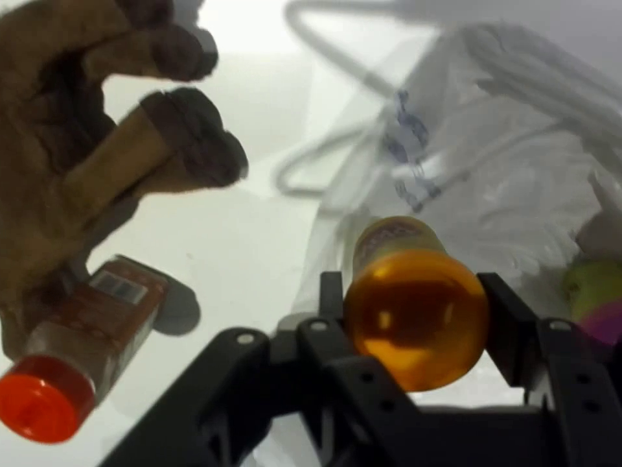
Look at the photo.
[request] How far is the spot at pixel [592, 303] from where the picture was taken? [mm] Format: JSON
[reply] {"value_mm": 230}
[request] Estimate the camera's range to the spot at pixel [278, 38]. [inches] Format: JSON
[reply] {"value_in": 9.4}
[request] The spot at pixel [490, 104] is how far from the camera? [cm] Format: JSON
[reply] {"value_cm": 23.1}
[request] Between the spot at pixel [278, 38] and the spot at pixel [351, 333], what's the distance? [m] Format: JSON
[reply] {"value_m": 0.157}
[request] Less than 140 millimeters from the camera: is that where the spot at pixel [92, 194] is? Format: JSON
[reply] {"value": false}
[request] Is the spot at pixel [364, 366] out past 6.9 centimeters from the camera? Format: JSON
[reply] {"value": true}
